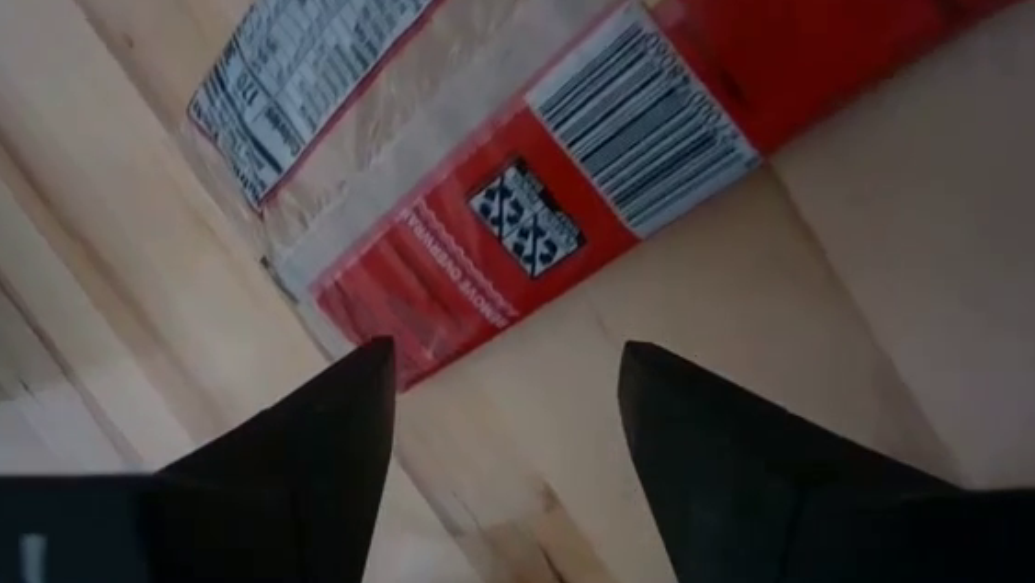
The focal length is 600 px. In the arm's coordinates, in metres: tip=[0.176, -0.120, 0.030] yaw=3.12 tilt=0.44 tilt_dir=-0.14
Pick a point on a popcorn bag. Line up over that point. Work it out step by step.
Popcorn bag: at (486, 96)
Going straight down, the gripper lands at: (580, 297)
Gap right in the image ≈ -0.024 m
Gap up in the image ≈ 0.047 m
Image right, in the arm's axes = (cos(yaw), sin(yaw)) = (cos(3.12), sin(3.12)) = (-1.000, 0.022)
Image up, in the arm's axes = (-sin(yaw), cos(yaw)) = (-0.022, -1.000)
Move = gap right × image right + gap up × image up = -0.024 × (-1.000, 0.022) + 0.047 × (-0.022, -1.000) = (0.023, -0.048) m
Target = tip + move = (0.176, -0.120) + (0.023, -0.048) = (0.199, -0.168) m
Distance to move = √(0.023² + (-0.048)²) = 0.053 m
Lined up already (within 0.02 m)? 0.053 ≥ 0.02, so no
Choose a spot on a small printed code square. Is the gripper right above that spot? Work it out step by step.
Small printed code square: at (535, 230)
Going straight down, the gripper lands at: (580, 297)
Gap right in the image ≈ -0.011 m
Gap up in the image ≈ 0.017 m
Image right, in the arm's axes = (cos(yaw), sin(yaw)) = (cos(3.12), sin(3.12)) = (-1.000, 0.022)
Image up, in the arm's axes = (-sin(yaw), cos(yaw)) = (-0.022, -1.000)
Move = gap right × image right + gap up × image up = -0.011 × (-1.000, 0.022) + 0.017 × (-0.022, -1.000) = (0.011, -0.017) m
Target = tip + move = (0.176, -0.120) + (0.011, -0.017) = (0.187, -0.137) m
Distance to move = √(0.011² + (-0.017)²) = 0.02025 m
Lined up (within 0.02 m)? 0.02025 ≥ 0.02, so no
